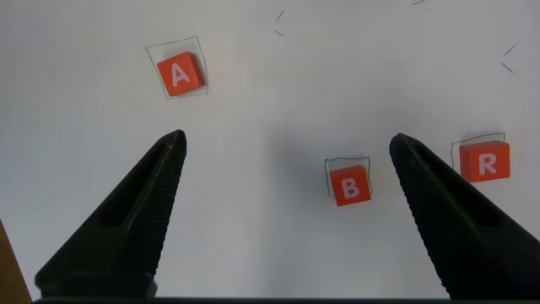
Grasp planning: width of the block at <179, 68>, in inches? About 1.3 inches.
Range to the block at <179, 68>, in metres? About 0.229 metres.
